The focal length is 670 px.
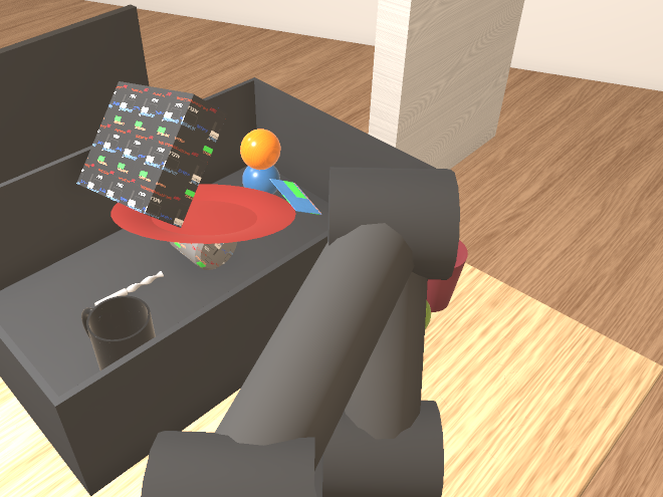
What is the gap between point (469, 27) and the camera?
6.966 ft

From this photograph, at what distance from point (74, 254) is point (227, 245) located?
256 mm

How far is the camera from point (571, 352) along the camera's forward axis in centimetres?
93.7

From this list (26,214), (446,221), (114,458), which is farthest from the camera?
(26,214)

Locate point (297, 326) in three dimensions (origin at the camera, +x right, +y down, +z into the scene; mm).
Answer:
(-27, 63, 539)

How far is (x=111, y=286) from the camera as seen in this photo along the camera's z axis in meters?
1.001

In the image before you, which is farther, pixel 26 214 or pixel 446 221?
pixel 26 214

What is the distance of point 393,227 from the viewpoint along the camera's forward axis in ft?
1.972

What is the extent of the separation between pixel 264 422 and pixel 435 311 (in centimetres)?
54.0

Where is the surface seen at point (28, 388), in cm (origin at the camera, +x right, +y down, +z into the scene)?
(-33.2, 15.4, 71.4)

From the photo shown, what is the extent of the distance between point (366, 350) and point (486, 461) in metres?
0.339

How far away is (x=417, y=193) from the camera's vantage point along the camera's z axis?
0.608 meters

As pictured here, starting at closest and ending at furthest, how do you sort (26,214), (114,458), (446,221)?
(446,221) < (114,458) < (26,214)

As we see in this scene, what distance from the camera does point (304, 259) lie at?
2.735ft

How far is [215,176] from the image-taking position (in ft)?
3.972

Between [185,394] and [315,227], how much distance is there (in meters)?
0.425

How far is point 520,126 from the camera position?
2758 mm

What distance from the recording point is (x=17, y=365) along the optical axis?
0.698 m

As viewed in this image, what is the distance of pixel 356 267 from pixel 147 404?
0.325m

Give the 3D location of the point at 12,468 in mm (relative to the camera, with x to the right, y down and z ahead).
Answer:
(-377, 261, 768)

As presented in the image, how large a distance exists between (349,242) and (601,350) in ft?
1.706

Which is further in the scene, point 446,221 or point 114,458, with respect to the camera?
point 114,458
